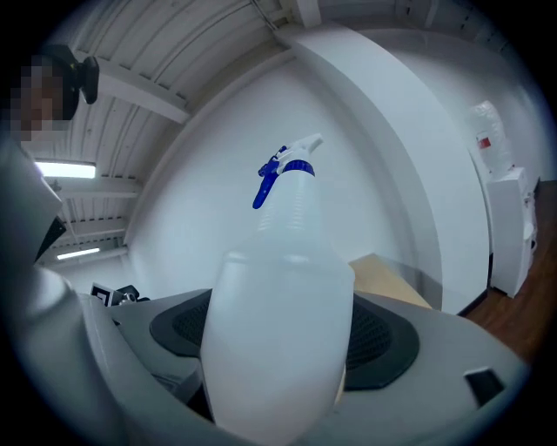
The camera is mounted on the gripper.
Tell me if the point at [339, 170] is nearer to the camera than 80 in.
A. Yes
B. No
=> A.
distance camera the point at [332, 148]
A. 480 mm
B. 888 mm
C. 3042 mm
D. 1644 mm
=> B.
